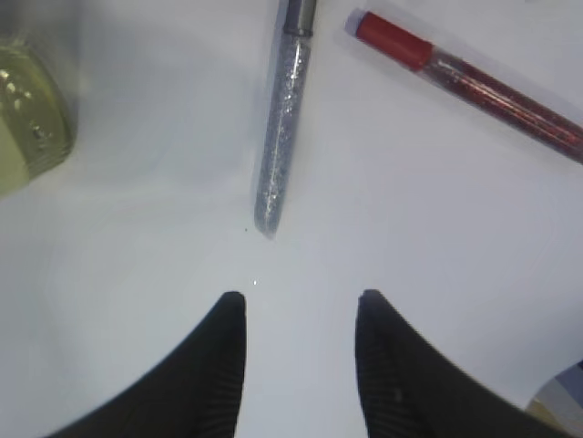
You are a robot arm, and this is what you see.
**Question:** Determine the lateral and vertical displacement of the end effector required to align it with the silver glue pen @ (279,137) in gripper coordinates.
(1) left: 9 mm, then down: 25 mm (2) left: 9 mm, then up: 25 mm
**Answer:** 2

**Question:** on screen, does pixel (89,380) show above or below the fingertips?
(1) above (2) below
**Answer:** 2

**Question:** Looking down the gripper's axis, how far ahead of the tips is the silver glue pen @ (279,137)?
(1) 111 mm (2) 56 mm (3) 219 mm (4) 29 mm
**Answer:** 1

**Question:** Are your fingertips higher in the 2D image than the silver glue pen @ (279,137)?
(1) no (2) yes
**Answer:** 1

